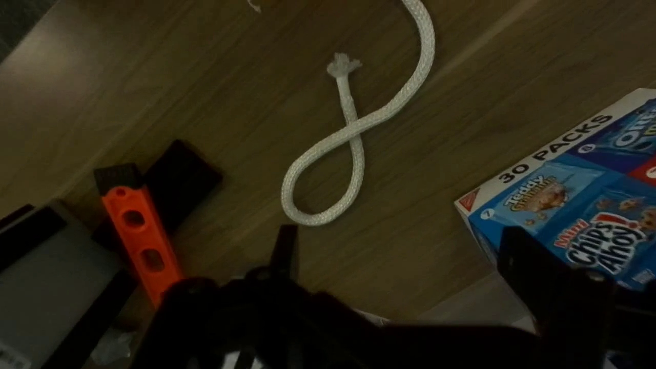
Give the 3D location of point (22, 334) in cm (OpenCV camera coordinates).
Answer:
(-26.1, 12.6, 31.9)

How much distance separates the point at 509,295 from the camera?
1.683 ft

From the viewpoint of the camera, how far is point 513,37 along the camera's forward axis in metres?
0.394

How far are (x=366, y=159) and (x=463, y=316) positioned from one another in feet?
0.887

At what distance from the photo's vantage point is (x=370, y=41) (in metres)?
0.388

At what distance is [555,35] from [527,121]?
0.092 metres

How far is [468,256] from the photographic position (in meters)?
0.490

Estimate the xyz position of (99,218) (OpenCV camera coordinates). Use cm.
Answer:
(-27.6, 3.7, 45.0)

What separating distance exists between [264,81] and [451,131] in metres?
0.215

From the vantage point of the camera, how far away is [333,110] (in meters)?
0.413

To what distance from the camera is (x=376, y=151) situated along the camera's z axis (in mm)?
431

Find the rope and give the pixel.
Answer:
[354, 129]

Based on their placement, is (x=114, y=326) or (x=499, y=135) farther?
(x=114, y=326)

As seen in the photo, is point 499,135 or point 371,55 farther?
point 499,135

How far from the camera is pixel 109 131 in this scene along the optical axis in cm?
41.3

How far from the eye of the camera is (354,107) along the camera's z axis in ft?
1.320

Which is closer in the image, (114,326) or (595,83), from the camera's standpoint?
(595,83)

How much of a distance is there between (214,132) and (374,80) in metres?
0.185
